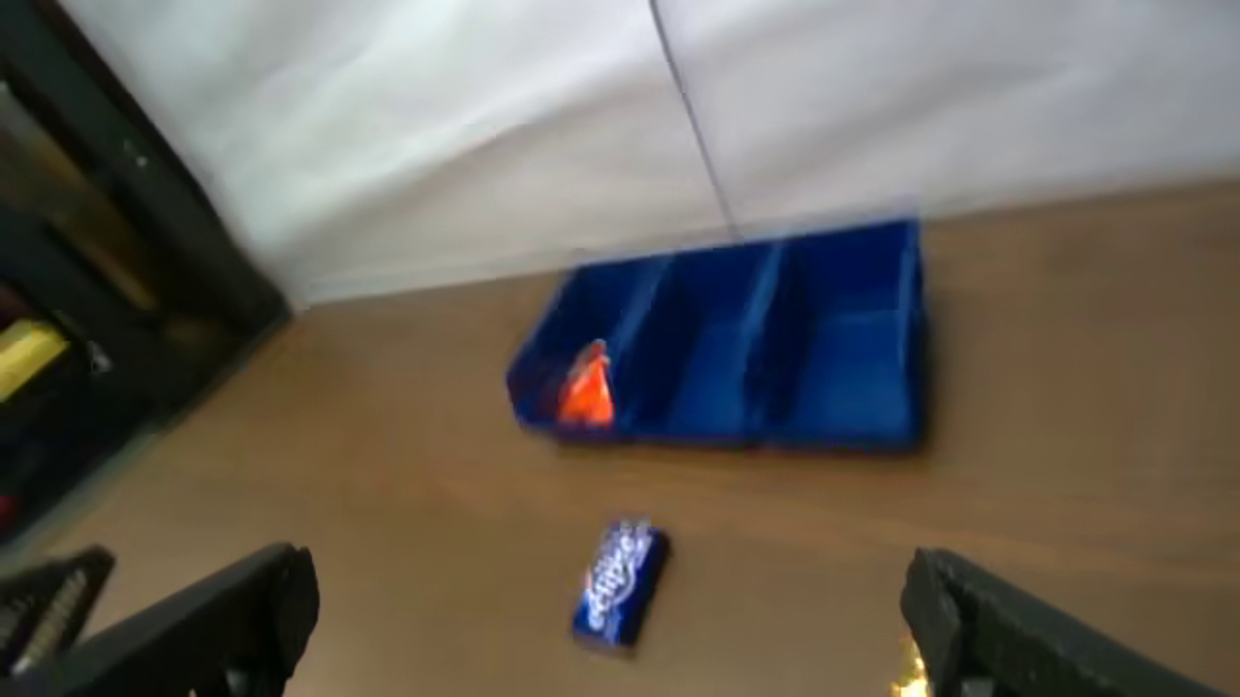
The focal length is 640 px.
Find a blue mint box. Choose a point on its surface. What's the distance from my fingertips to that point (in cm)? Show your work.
Where the fingertips would meet: at (618, 549), depth ~ 9.9 cm
Blue mint box: at (622, 577), depth ~ 38.3 cm
Ahead = object depth - fingertip depth = 38.3 - 9.9 = 28.4 cm
Right of the fingertips ~ 0.3 cm
Down from the fingertips ~ 10.4 cm
Total distance = sqrt(ahead**2 + right**2 + down**2) = sqrt(28.4**2 + 0.3**2 + 10.4**2) = 30.2 cm
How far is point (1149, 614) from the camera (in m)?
0.286
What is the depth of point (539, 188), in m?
0.694
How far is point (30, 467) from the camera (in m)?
1.017
